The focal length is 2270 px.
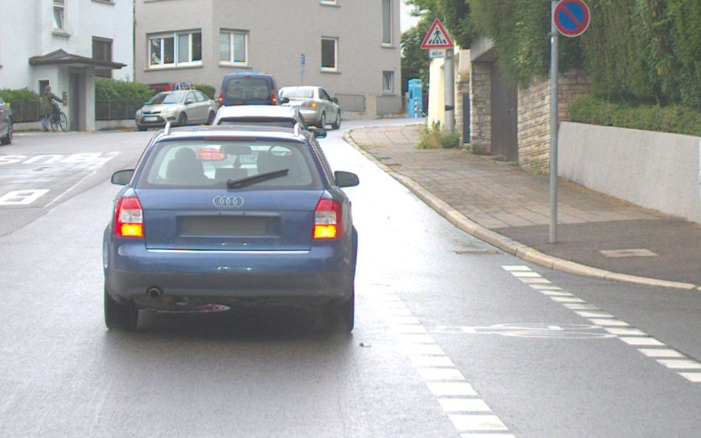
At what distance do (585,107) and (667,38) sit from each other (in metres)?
7.45

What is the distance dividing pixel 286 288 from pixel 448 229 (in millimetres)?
14071

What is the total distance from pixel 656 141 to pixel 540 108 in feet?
38.2

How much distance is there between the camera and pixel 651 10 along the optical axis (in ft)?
105

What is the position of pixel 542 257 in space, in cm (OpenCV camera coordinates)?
(200, 40, 2369)

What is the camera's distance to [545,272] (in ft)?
73.4

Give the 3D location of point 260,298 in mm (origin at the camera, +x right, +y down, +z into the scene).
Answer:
(-571, 506, 14452)

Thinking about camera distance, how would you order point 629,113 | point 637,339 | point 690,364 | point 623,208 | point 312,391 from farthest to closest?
point 629,113 → point 623,208 → point 637,339 → point 690,364 → point 312,391

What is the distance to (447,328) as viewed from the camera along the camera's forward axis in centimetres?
1597

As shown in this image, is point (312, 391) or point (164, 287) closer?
point (312, 391)

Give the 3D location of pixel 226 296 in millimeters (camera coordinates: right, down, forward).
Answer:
(-791, 486, 14439)

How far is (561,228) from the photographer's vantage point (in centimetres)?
2654

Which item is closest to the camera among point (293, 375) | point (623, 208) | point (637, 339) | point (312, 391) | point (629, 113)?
point (312, 391)

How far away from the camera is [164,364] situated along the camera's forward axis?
14.2 meters

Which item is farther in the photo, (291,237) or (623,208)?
(623,208)

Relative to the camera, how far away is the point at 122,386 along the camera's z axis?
500 inches

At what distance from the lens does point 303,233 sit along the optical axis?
1448cm

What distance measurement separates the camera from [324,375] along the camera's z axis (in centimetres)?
1362

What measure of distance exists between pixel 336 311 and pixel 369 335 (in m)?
0.70

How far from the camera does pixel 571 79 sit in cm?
3840

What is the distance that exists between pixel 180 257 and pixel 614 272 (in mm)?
8298

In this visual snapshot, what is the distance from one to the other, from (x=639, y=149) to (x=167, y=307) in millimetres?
18124

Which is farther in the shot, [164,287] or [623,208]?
[623,208]
